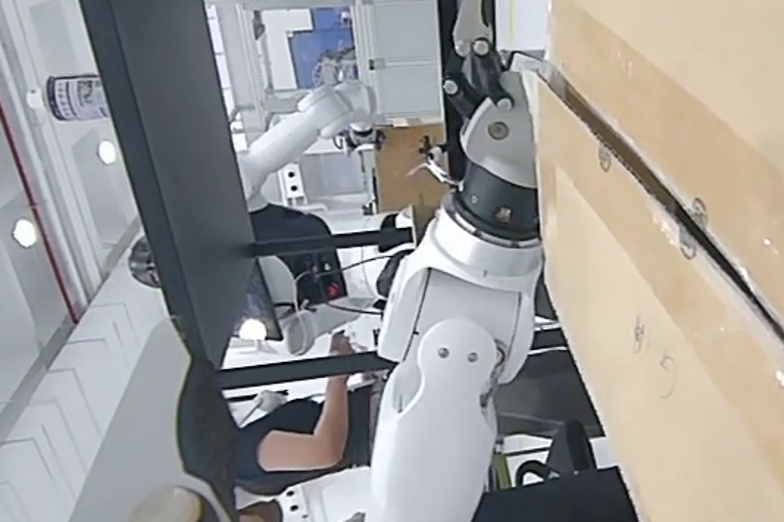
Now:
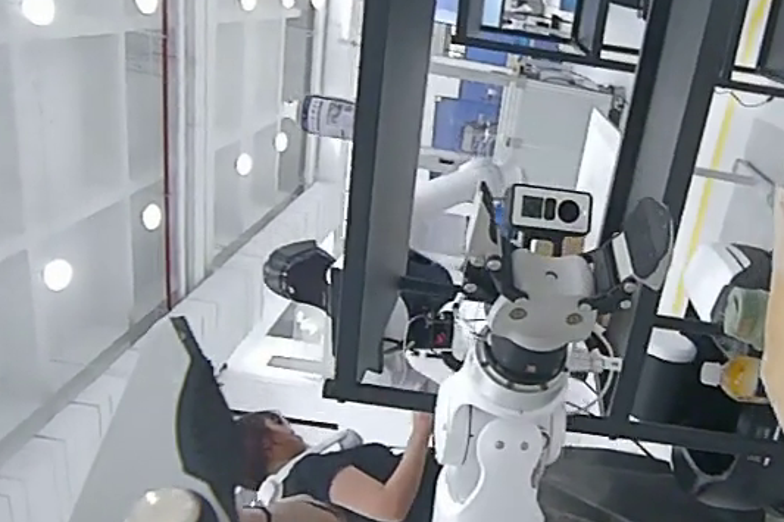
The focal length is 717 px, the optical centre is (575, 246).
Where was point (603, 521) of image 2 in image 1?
[540, 427]
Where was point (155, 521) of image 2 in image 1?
on the gripper
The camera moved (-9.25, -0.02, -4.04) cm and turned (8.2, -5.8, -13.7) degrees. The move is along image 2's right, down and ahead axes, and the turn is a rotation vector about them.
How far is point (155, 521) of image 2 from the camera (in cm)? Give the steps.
Same point in image 1: it moves with the camera, so can't triangulate
Depth by eye ≈ 7.7 cm
